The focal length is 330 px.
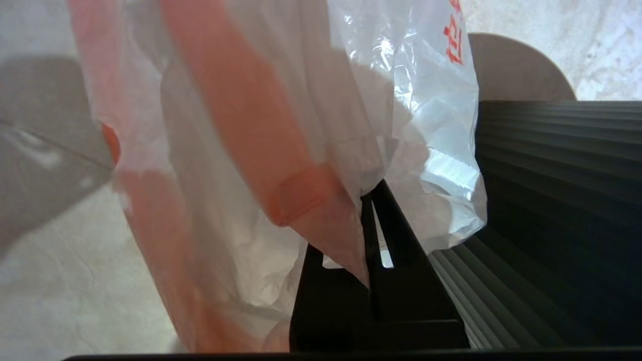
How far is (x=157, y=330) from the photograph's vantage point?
1.181 feet

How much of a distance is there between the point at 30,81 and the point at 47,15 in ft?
0.183

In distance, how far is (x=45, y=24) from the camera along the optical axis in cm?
25.5

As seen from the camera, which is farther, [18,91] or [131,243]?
[131,243]

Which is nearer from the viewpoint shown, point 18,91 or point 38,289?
point 18,91

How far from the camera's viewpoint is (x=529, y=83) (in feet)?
1.045

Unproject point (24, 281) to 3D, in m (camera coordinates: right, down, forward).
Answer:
(-0.295, 0.096, 0.323)

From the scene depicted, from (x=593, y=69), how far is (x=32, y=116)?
1.693 feet

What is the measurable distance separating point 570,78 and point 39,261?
1.812 ft

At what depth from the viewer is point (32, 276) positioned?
32.2 cm

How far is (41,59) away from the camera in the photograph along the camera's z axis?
0.263 m

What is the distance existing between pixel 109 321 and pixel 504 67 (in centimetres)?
48.3

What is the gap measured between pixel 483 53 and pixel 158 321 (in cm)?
43.5

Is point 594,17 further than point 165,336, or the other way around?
point 165,336

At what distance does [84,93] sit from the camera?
27.5 centimetres

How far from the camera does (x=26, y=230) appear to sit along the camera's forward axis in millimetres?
307

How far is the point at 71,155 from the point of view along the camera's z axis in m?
0.290

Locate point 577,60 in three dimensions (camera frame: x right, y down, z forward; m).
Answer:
(0.248, -0.120, 0.311)

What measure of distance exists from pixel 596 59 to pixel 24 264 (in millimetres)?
591

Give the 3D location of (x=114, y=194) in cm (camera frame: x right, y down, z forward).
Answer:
(-19.5, 1.0, 30.7)

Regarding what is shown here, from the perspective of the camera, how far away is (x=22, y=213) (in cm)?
30.2
